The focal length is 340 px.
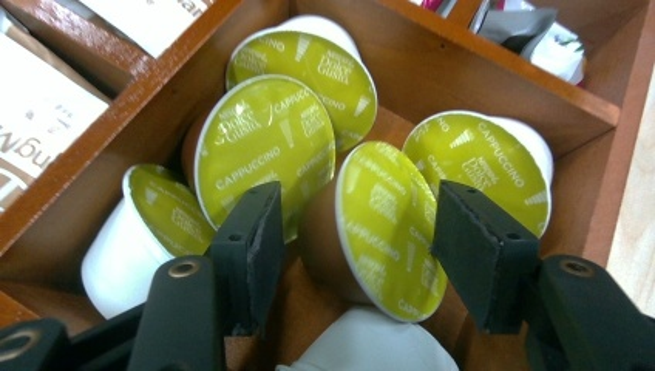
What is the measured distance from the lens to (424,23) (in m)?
0.11

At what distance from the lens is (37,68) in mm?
100

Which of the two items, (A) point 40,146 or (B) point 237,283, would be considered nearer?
(B) point 237,283

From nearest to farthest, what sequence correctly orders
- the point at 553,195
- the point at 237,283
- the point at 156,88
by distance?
1. the point at 237,283
2. the point at 156,88
3. the point at 553,195

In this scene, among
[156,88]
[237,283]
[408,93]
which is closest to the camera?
[237,283]

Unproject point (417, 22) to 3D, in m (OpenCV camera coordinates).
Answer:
(0.029, -0.053, 0.108)

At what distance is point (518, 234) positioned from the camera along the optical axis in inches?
2.48

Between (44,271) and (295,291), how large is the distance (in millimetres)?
73

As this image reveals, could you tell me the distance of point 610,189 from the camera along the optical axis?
9.3cm

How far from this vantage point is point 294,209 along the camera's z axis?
98 mm

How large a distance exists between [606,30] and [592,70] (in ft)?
0.06

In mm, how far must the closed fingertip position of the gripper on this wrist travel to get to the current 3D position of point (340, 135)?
27

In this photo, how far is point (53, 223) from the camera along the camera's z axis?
8.0 cm

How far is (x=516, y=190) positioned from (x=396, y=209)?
0.04m

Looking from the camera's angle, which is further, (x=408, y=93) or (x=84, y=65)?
(x=408, y=93)

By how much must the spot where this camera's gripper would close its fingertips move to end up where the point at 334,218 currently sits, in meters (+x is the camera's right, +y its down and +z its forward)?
(-0.008, 0.001, -0.023)

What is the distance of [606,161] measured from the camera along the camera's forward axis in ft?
0.32

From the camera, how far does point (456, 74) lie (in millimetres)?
117

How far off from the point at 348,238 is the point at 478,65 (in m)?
0.07

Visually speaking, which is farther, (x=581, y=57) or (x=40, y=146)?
(x=581, y=57)

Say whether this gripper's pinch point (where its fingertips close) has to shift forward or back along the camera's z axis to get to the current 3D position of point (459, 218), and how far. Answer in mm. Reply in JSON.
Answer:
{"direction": "back", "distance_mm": 36}

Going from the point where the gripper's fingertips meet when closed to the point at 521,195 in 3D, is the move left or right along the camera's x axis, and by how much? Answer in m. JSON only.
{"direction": "right", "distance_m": 0.048}

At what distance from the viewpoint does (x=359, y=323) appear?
0.09 metres

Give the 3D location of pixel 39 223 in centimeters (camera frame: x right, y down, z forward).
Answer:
(-6.6, 0.9, 7.6)

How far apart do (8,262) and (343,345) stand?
8.0 centimetres

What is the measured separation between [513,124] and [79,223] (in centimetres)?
13.2

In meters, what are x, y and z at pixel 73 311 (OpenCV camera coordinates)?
(-0.063, 0.031, 0.082)
